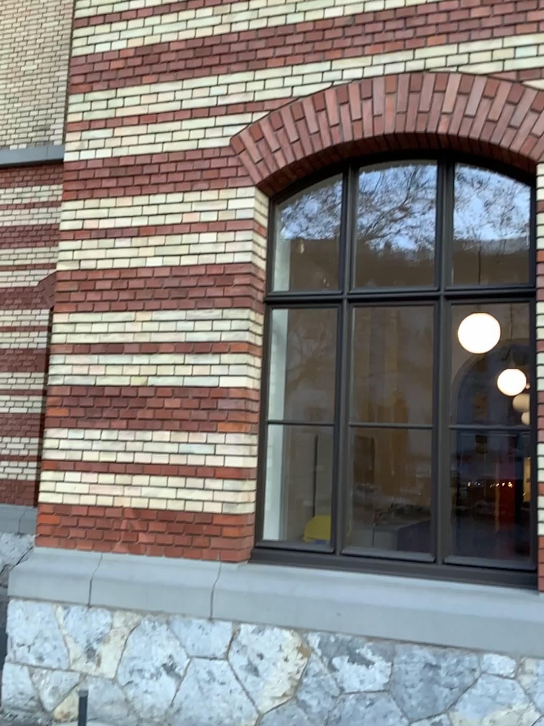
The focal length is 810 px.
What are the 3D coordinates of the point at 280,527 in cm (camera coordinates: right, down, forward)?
(5, 101, 501)

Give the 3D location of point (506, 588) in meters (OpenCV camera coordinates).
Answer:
(1.24, 1.19, 4.29)

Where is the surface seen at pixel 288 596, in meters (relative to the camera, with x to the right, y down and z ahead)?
(0.09, 1.33, 4.64)

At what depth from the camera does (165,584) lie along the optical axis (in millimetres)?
4889

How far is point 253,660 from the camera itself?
462cm

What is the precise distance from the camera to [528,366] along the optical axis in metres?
4.51

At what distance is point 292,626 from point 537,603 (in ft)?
4.39

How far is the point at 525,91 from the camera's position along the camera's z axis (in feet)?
15.1

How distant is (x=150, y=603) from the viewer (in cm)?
492

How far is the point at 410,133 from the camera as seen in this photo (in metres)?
4.81

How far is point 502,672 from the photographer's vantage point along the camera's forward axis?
4169 mm

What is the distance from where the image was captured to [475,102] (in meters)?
4.69

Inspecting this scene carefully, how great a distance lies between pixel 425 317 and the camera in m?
4.93
